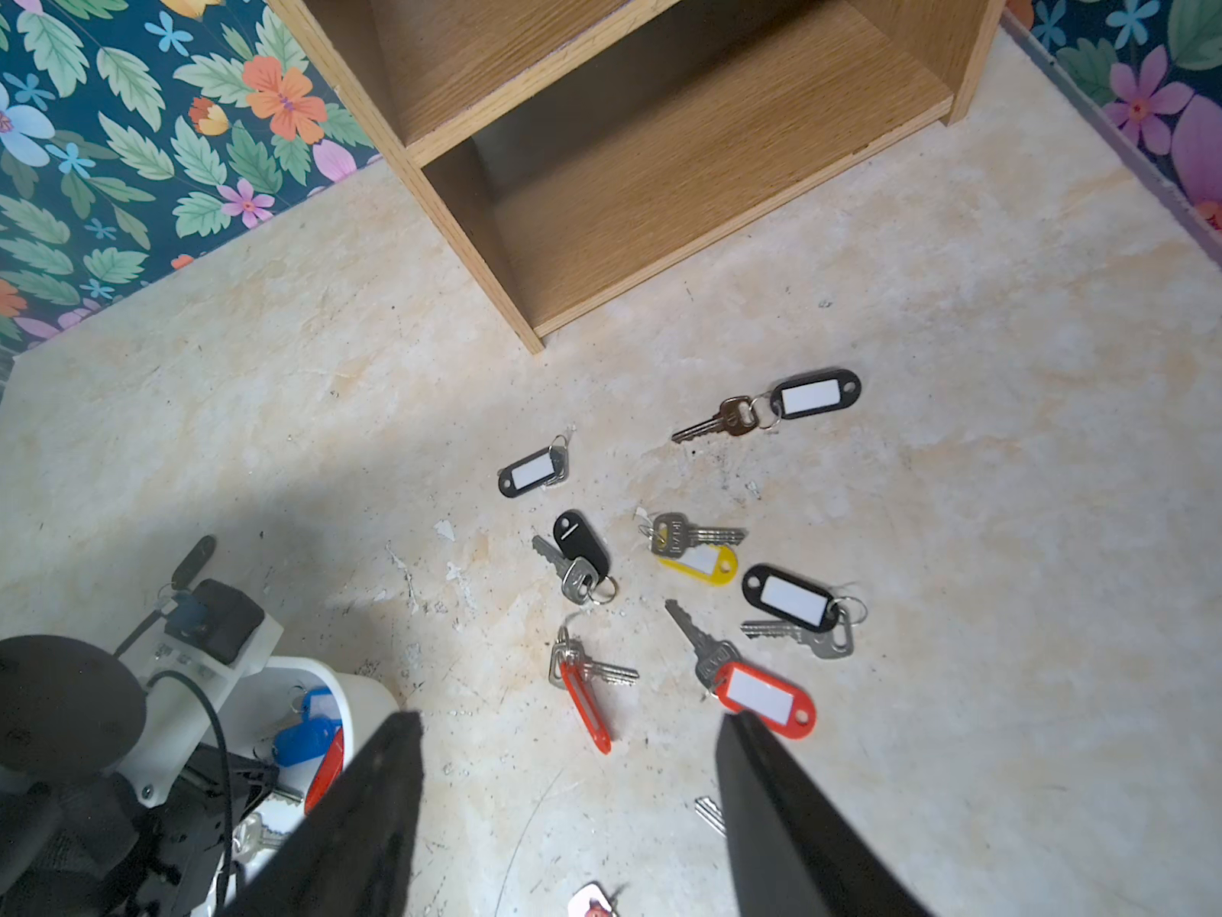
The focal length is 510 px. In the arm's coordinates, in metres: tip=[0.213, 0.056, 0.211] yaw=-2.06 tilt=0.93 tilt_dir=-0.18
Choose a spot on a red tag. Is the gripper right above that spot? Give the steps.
Red tag: pixel (748, 689)
Spot straight below the gripper: (701, 708)
Error right in the picture: about 0.024 m
Error up in the picture: about 0.008 m
Picture right, in the arm's axes = (cos(yaw), sin(yaw)) = (cos(-2.06), sin(-2.06)) = (-0.470, -0.883)
Picture up, in the arm's axes = (-sin(yaw), cos(yaw)) = (0.883, -0.470)
Move = error right * picture right + error up * picture up = 0.024 * (-0.470, -0.883) + 0.008 * (0.883, -0.470) = (-0.004, -0.025) m
Goal = tip + move = (0.213, 0.056) + (-0.004, -0.025) = (0.209, 0.031) m
Length of the move = sqrt((-0.004)^2 + (-0.025)^2) = 0.025 m
Lined up (within 0.02 m)? 0.025 >= 0.02, so no
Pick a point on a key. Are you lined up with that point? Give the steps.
Key: pixel (738, 418)
Spot straight below the gripper: (701, 708)
Error right in the picture: about 0.036 m
Error up in the picture: about 0.151 m
Picture right, in the arm's axes = (cos(yaw), sin(yaw)) = (cos(-2.06), sin(-2.06)) = (-0.470, -0.883)
Picture up, in the arm's axes = (-sin(yaw), cos(yaw)) = (0.883, -0.470)
Move = error right * picture right + error up * picture up = 0.036 * (-0.470, -0.883) + 0.151 * (0.883, -0.470) = (0.116, -0.103) m
Goal = tip + move = (0.213, 0.056) + (0.116, -0.103) = (0.329, -0.047) m
Length of the move = sqrt(0.116^2 + (-0.103)^2) = 0.155 m
Lined up (within 0.02 m)? 0.155 >= 0.02, so no
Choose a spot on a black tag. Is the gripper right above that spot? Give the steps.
Black tag: pixel (574, 536)
Spot straight below the gripper: (701, 708)
Error right in the picture: about -0.069 m
Error up in the picture: about 0.090 m
Picture right, in the arm's axes = (cos(yaw), sin(yaw)) = (cos(-2.06), sin(-2.06)) = (-0.470, -0.883)
Picture up, in the arm's axes = (-sin(yaw), cos(yaw)) = (0.883, -0.470)
Move = error right * picture right + error up * picture up = -0.069 * (-0.470, -0.883) + 0.090 * (0.883, -0.470) = (0.112, 0.019) m
Goal = tip + move = (0.213, 0.056) + (0.112, 0.019) = (0.325, 0.075) m
Length of the move = sqrt(0.112^2 + 0.019^2) = 0.114 m
Lined up (within 0.02 m)? 0.114 >= 0.02, so no
